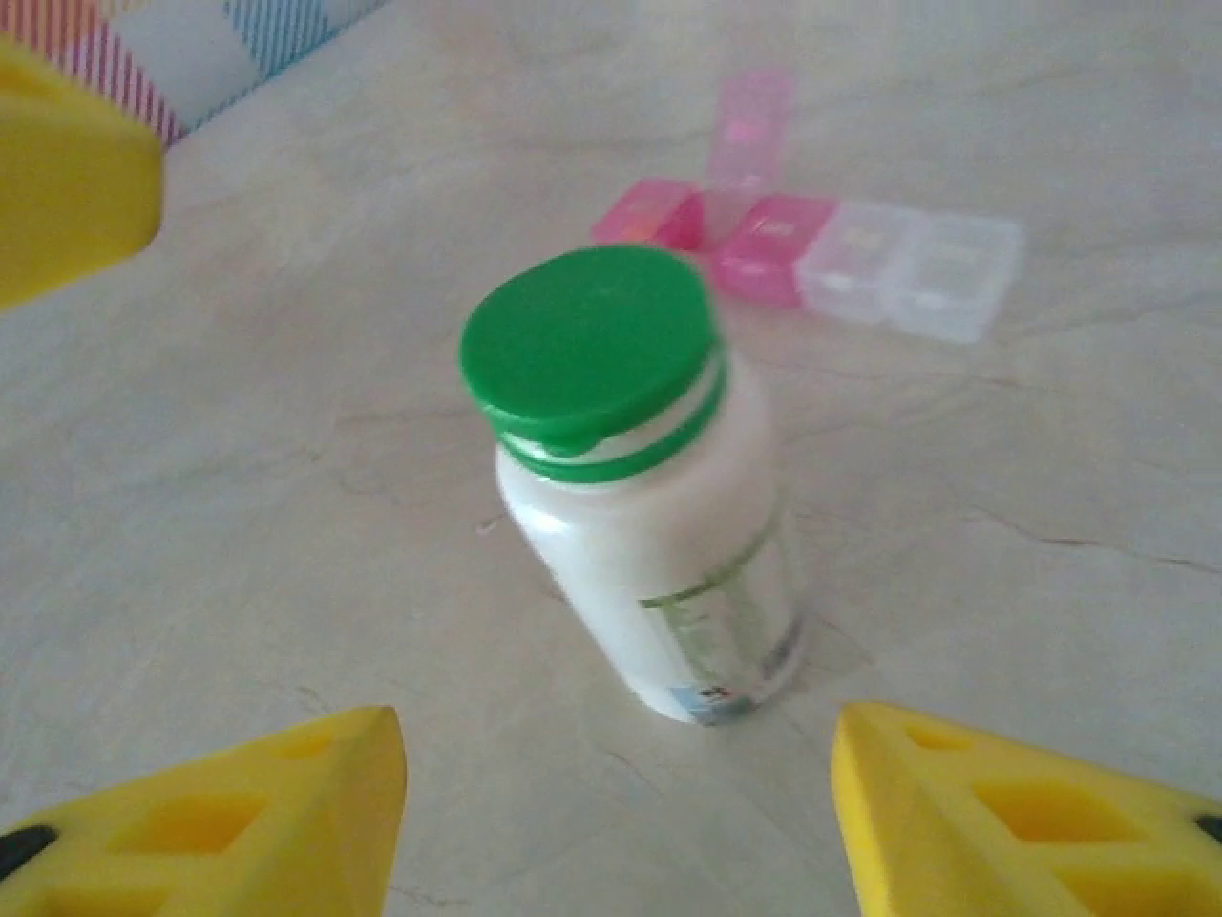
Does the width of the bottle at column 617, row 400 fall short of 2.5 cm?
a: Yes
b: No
b

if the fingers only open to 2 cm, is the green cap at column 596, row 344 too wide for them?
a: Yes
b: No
a

